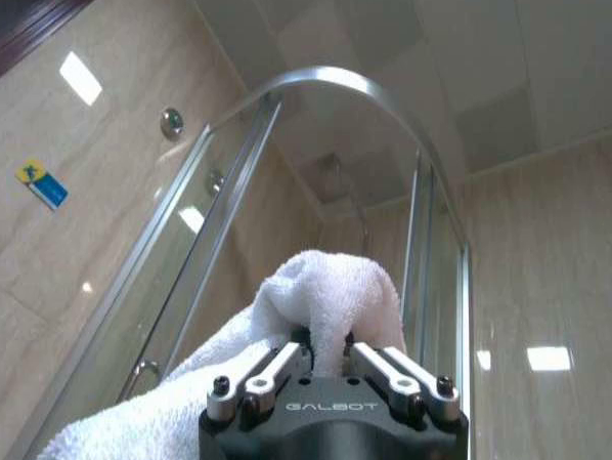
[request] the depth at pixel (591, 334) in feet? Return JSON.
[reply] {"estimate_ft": 3.3}
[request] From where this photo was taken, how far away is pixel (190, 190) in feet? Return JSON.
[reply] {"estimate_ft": 4.6}
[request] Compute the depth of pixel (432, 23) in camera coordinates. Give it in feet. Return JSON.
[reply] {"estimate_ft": 4.1}
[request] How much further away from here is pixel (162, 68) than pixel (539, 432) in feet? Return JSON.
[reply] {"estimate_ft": 1.6}
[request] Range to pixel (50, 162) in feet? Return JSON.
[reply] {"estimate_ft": 3.5}
